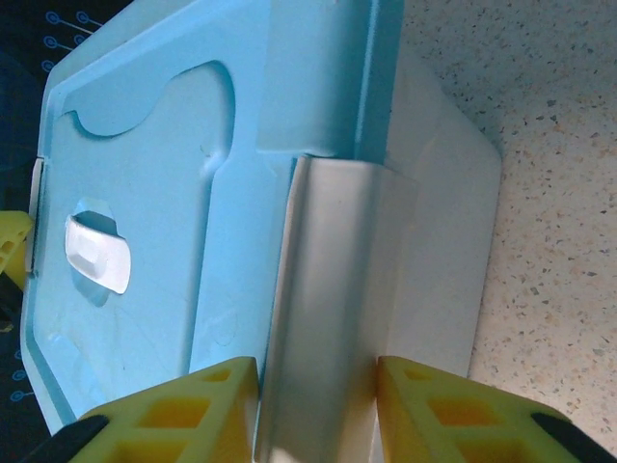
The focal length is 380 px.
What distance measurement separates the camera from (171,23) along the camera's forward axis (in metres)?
0.140

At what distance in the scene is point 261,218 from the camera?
98 mm

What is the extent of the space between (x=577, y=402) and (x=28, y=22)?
782mm

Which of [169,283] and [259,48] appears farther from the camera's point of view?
[169,283]

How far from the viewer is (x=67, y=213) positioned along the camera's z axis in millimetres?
236

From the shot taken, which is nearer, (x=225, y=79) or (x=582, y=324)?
(x=225, y=79)

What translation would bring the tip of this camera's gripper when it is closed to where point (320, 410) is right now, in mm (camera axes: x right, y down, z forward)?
(1, 3, -12)

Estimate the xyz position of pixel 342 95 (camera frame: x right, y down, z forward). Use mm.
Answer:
(7, -30, 81)

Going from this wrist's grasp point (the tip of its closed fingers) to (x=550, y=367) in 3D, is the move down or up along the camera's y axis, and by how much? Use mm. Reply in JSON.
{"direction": "down", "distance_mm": 36}

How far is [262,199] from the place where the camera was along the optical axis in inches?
3.89

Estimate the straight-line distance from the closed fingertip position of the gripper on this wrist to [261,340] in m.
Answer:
0.016

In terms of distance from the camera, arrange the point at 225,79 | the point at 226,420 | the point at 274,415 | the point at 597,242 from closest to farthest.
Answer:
the point at 226,420, the point at 274,415, the point at 225,79, the point at 597,242

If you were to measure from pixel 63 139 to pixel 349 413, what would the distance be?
27.0 centimetres

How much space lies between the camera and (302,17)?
8.6 cm

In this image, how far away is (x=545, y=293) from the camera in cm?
20.4

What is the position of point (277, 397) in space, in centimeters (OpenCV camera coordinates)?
(-0.8, 3.8, 8.7)

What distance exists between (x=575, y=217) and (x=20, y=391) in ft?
2.631

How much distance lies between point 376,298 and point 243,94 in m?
0.068

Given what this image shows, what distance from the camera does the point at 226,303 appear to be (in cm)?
10.8

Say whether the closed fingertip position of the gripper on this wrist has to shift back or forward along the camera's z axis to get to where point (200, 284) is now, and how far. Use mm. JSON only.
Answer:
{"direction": "forward", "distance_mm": 26}

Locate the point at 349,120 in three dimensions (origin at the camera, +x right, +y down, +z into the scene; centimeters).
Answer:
(0.9, -2.5, 8.2)

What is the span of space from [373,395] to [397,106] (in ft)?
0.275

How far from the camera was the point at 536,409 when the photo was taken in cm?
6.4

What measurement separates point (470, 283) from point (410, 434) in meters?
0.156

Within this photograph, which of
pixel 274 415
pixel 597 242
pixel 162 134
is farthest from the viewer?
pixel 597 242

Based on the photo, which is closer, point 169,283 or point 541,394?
point 169,283

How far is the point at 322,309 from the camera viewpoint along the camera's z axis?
8.2 centimetres
